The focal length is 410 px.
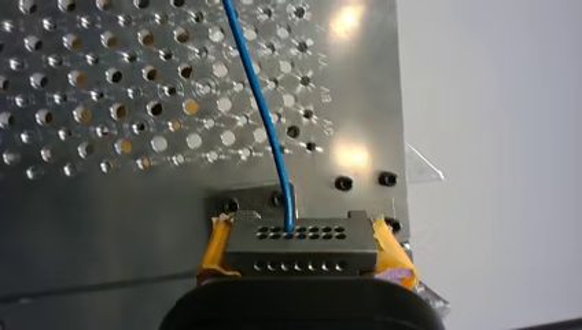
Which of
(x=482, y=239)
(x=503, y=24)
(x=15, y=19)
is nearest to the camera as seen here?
(x=15, y=19)

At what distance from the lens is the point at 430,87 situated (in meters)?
0.290

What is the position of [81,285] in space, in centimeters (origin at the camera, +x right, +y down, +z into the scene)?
(-12.4, 6.4, 24.4)

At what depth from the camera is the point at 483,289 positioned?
1.065ft

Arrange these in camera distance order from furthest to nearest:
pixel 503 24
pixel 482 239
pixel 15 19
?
pixel 482 239 → pixel 503 24 → pixel 15 19

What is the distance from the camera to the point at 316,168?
10.23 inches

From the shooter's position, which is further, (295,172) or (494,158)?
(494,158)

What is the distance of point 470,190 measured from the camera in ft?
1.006

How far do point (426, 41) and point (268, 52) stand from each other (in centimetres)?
11.3

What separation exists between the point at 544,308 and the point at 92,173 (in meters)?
0.354

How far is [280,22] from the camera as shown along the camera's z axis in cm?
24.9

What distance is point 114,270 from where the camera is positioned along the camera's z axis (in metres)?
0.246

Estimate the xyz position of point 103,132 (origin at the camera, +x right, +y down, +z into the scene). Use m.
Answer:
(-0.109, -0.025, 0.238)

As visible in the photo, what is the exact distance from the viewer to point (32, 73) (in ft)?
0.755

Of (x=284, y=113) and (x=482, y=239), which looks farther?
(x=482, y=239)

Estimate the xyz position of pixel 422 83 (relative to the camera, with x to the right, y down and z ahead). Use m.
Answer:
(0.090, -0.065, 0.288)

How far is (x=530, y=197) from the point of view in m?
0.318

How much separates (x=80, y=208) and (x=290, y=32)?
0.161m

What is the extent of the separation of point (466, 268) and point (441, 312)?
0.135ft

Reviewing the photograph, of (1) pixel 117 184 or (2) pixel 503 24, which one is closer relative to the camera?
(1) pixel 117 184

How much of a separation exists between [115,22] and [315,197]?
0.154 m

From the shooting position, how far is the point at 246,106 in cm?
25.0

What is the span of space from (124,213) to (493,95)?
0.862 ft
